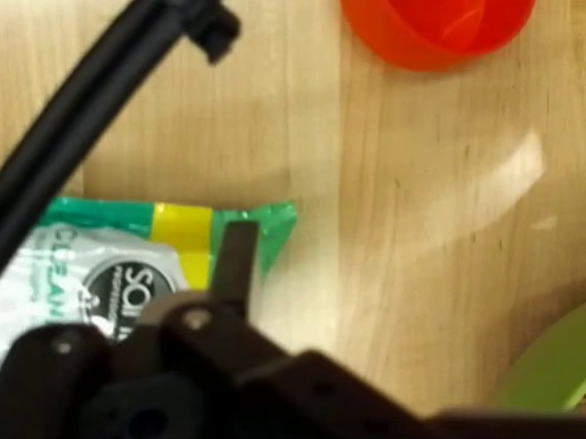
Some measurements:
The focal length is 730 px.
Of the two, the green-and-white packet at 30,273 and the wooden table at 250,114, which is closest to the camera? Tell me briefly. That would be the green-and-white packet.
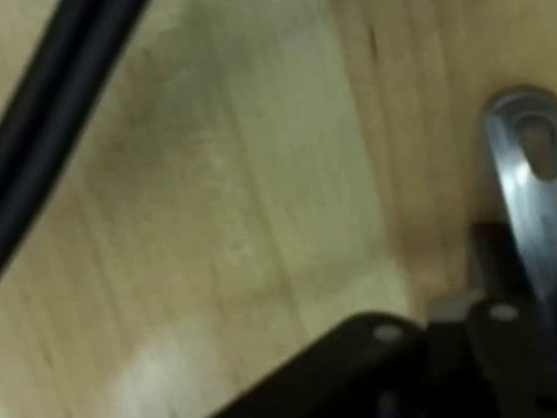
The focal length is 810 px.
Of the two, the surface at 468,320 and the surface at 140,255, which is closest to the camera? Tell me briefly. That would be the surface at 468,320.
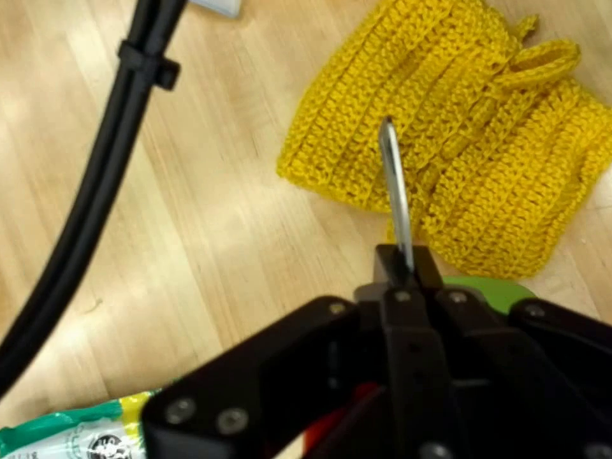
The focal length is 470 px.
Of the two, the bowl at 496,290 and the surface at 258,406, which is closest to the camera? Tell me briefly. That would be the surface at 258,406.
